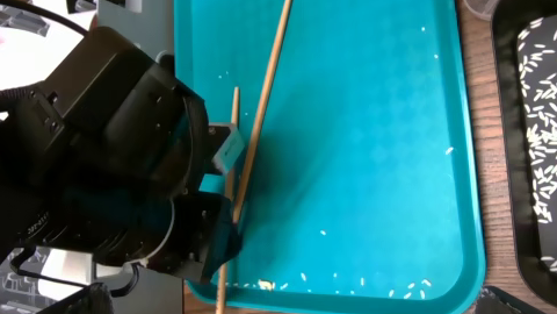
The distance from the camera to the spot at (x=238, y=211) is 0.374 metres.
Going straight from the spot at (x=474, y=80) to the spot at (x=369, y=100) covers 0.078 metres.
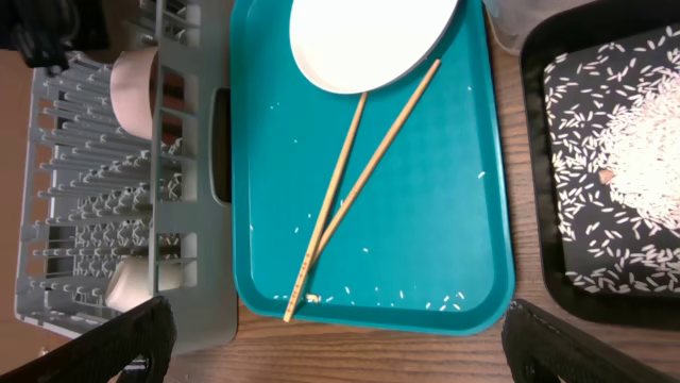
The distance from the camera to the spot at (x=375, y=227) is 0.317 metres.
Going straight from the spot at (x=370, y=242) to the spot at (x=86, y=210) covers 0.573 metres.
